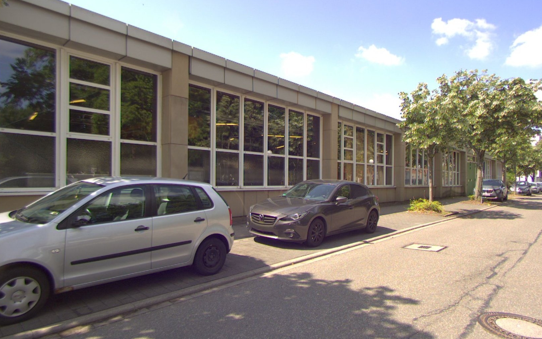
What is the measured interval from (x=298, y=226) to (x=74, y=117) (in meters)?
23.6

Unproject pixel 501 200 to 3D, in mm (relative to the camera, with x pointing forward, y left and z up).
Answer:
(22652, -16179, -2106)

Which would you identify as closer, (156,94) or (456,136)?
(156,94)

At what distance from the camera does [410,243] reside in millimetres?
7611

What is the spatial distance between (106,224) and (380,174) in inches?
692

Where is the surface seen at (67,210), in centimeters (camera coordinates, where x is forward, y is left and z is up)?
(375, 231, -45)

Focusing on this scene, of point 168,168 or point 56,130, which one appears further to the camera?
point 168,168

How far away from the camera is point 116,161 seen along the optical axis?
820 cm

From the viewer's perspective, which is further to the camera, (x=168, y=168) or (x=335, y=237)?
(x=168, y=168)

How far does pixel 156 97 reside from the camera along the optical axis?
901 centimetres

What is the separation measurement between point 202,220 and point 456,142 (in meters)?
14.2

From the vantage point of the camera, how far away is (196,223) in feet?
16.0

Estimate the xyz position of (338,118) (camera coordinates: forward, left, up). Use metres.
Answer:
(15.74, -3.22, 2.34)

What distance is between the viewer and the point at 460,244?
7.32 metres

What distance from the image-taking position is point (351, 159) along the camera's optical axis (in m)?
16.6

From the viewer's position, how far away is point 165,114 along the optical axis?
8735 mm

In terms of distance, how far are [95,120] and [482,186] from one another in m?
29.6

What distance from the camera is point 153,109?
8.87 m

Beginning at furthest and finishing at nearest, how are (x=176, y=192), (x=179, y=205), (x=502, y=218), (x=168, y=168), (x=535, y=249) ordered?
(x=502, y=218) > (x=168, y=168) > (x=535, y=249) > (x=176, y=192) > (x=179, y=205)

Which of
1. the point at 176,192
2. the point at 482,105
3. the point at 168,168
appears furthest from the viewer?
the point at 482,105

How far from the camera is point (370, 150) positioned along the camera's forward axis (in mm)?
18388

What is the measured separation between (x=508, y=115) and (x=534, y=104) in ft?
6.48

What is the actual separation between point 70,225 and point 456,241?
312 inches
